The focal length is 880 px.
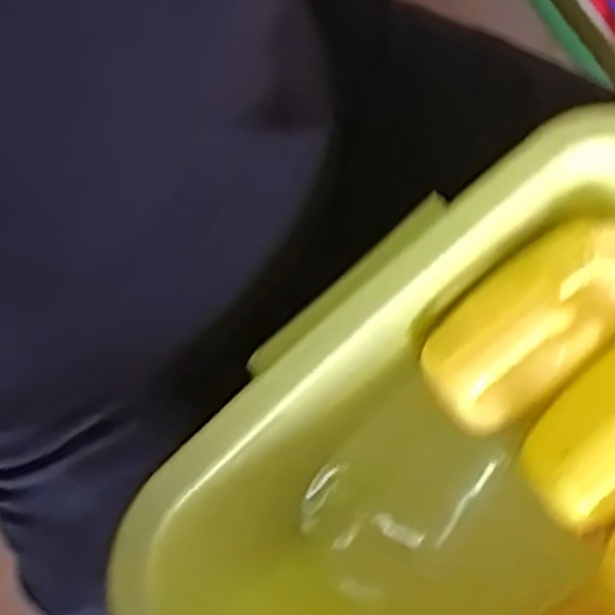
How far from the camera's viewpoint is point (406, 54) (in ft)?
2.081

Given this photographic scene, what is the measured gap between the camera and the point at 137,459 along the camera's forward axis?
0.586m

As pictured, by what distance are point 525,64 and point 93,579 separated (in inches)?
17.69

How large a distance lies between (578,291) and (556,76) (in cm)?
21.3

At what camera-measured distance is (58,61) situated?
0.893 feet

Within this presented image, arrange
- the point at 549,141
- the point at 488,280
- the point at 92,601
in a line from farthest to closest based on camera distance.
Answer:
the point at 92,601 > the point at 488,280 > the point at 549,141

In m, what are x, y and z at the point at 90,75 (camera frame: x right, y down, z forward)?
(-0.068, -0.075, 0.286)

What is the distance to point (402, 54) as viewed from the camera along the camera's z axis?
63.5cm

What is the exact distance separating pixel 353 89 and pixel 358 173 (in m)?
0.064

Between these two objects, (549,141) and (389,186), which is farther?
(389,186)

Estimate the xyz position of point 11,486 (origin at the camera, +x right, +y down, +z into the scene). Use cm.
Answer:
(-17.9, 10.6, 61.1)

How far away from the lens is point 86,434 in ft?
1.893

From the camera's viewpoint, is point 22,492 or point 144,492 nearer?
point 144,492

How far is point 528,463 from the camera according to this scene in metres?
0.497

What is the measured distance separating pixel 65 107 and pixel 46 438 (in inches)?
13.09

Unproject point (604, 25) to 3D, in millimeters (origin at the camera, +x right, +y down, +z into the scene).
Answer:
(363, -344, 998)

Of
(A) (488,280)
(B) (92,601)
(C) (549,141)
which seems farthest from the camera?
(B) (92,601)

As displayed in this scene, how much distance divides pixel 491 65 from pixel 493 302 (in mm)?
219

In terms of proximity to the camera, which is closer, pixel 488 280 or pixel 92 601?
pixel 488 280

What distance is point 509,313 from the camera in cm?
48.6

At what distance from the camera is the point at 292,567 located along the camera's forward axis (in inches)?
24.87

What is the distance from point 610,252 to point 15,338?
30.6 cm

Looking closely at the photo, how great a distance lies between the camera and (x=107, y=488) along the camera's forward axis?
0.591 m
